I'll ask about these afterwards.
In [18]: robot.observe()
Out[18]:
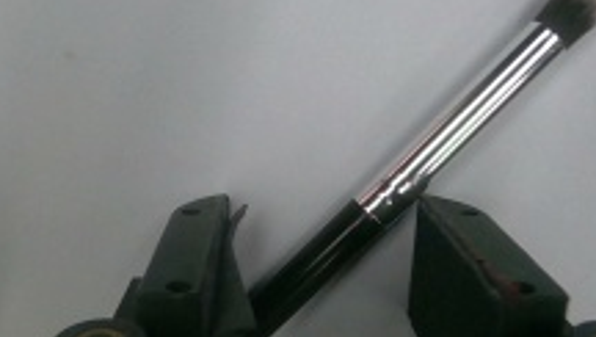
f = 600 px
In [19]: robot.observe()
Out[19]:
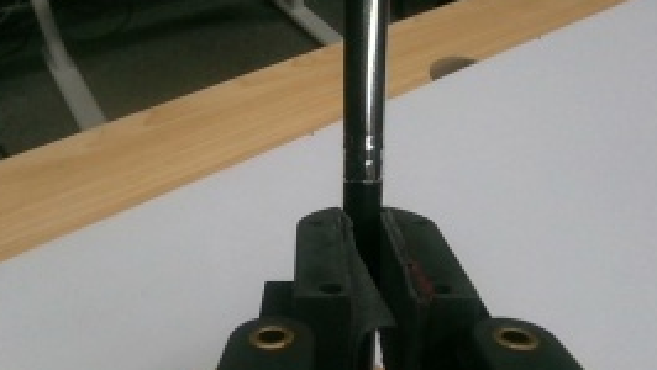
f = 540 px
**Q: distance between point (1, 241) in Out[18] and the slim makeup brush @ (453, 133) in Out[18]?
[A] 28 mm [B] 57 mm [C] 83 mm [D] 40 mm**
[C]

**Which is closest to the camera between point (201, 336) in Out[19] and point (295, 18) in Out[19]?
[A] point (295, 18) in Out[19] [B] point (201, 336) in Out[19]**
[B]

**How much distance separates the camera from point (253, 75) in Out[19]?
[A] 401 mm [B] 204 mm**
[A]

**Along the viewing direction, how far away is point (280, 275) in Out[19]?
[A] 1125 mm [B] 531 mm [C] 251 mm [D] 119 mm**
[C]

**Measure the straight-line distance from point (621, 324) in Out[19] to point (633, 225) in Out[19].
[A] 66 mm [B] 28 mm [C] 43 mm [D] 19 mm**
[A]

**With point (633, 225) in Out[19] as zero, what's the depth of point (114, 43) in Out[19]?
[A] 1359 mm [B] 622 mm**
[A]

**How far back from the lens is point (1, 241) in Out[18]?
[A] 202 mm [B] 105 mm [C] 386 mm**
[B]

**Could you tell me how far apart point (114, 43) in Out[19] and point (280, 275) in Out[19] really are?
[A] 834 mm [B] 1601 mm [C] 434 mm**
[B]

